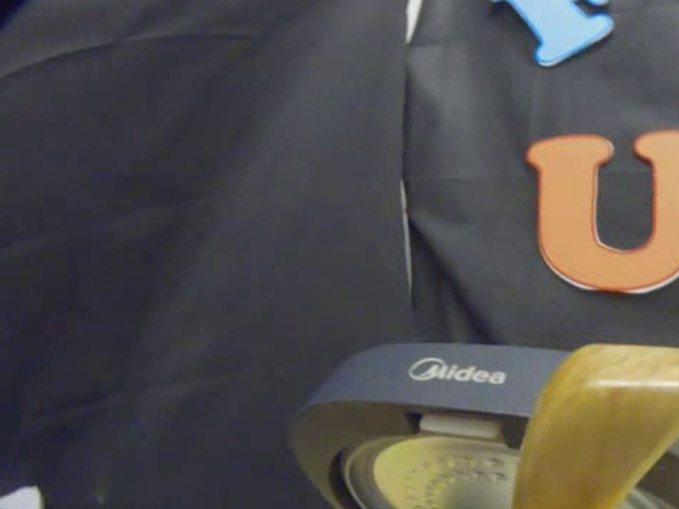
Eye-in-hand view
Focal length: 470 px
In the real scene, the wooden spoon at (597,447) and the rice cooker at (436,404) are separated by 7.7 cm, point to point.
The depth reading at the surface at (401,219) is 83.3 cm.
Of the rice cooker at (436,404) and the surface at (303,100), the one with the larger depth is the surface at (303,100).
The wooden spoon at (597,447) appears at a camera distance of 6.8 cm.
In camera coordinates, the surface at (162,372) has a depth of 103.1 cm.
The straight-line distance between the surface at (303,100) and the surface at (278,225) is 29.9 cm.
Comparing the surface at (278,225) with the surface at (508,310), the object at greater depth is the surface at (278,225).
